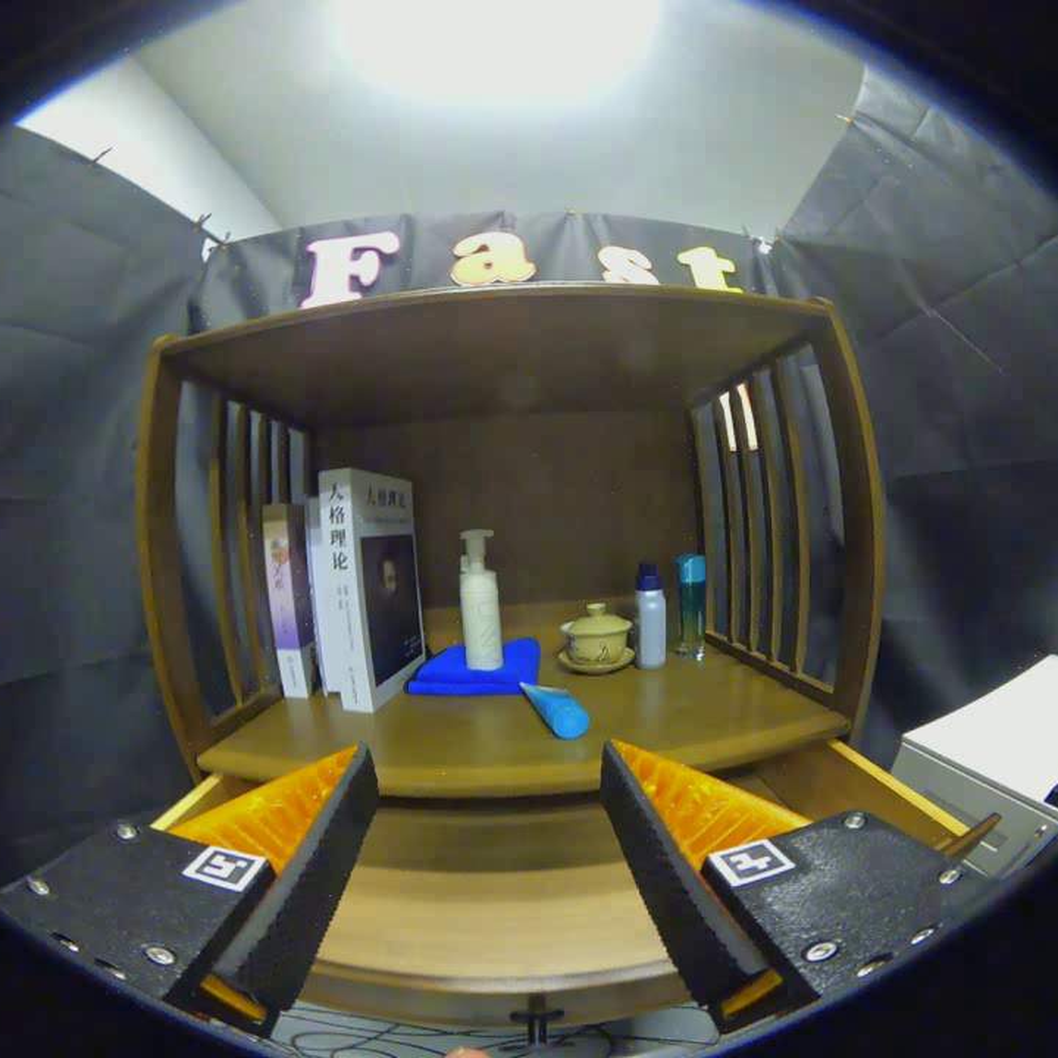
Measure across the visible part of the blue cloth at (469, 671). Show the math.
True size ≈ 14.2 cm
Edges: (412, 678), (539, 663)
Apparent size = √((539 − 412)² + (678 − 663)²) = 128 px
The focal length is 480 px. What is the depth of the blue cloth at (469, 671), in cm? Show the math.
Depth = focal length × true size ÷ apparent size = 480 × 14.2 ÷ 128 = 53.2 cm
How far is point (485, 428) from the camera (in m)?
0.632
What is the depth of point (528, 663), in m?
0.530
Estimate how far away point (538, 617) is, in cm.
63.9
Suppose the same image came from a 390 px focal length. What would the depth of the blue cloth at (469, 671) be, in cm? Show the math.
Depth = focal length × true size ÷ apparent size = 390 × 14.2 ÷ 128 = 43.3 cm
